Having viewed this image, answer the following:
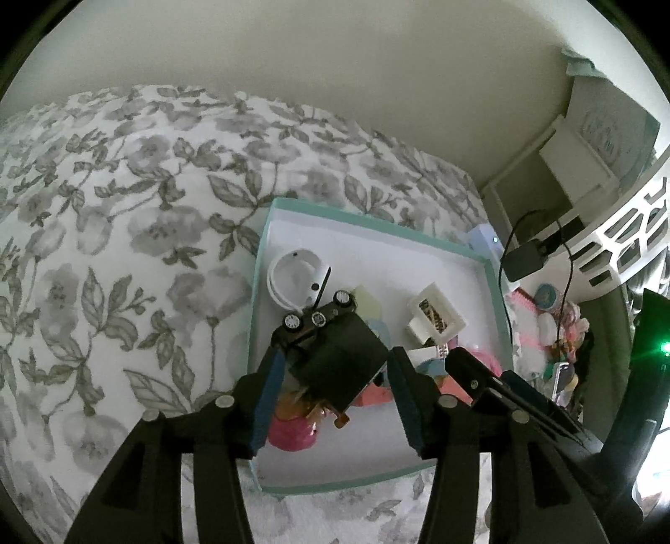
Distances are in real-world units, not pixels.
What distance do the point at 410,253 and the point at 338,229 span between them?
0.300 feet

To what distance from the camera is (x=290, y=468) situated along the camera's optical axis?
15.8 cm

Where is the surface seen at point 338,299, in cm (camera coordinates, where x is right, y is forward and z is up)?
(0.3, 19.0, -0.9)

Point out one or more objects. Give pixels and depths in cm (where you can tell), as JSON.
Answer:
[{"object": "pink ball", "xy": [291, 435], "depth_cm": 13.8}, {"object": "white ring", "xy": [293, 276]}, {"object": "black plug block", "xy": [339, 364], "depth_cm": 14.4}, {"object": "teal-rimmed white box", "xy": [377, 228], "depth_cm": 26.0}, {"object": "black toy car", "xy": [318, 318], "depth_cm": 17.8}]

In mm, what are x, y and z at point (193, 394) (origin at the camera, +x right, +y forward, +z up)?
(-103, 157, -78)

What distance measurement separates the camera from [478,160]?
0.47 meters

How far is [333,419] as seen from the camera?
186 millimetres

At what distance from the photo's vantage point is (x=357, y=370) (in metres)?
0.15

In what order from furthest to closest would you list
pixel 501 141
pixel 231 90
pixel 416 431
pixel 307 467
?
pixel 501 141 > pixel 231 90 > pixel 307 467 > pixel 416 431

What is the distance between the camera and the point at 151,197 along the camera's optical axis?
0.650 ft

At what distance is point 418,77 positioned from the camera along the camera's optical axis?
0.32 meters

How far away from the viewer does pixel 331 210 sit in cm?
23.5

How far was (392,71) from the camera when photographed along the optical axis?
0.32m

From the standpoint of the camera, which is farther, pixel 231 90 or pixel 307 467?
pixel 231 90

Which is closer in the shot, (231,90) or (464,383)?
(464,383)

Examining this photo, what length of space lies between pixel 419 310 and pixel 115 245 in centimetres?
28.5

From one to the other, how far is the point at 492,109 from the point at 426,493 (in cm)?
63.1

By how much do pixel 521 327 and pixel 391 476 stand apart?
0.35m
